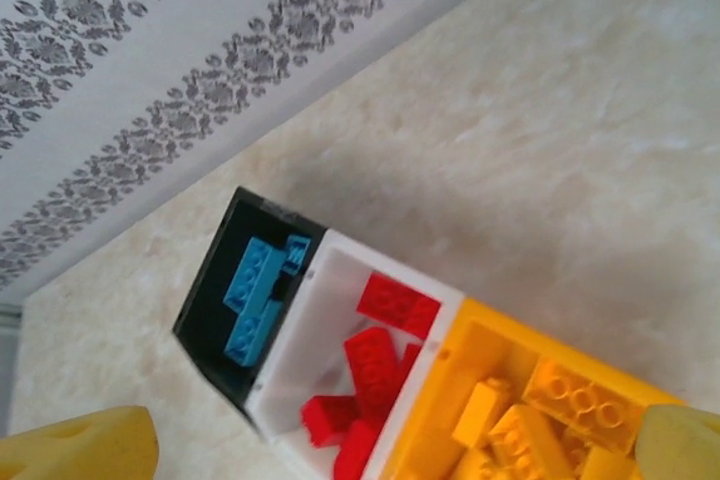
Q: Relative to my fingertips, how far to the side is the red lego at <328, 415> in cm?
A: left 4.7 centimetres
Q: left or right of the jaws: the blue lego at <250, 332>
A: left
Q: How far is the fingertip position from the orange lego at <487, 405> in cm?
A: 22.8 centimetres
